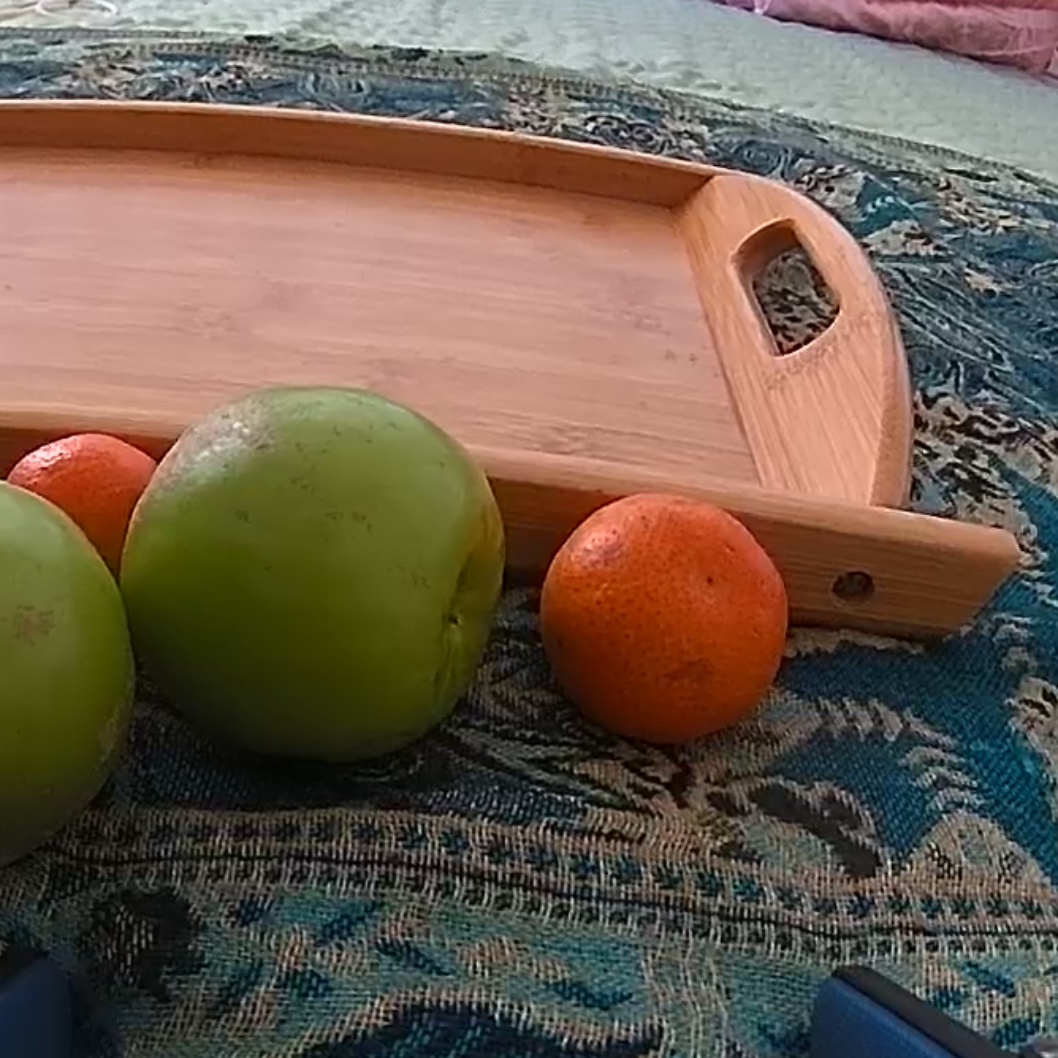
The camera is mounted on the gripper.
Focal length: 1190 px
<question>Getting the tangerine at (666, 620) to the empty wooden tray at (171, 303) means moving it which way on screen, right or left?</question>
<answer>left</answer>
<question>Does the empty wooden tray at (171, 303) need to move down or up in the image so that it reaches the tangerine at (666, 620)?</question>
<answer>down</answer>
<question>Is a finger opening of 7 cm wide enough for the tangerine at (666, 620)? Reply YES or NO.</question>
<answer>YES</answer>
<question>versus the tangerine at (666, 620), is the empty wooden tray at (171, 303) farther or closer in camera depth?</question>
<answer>farther</answer>
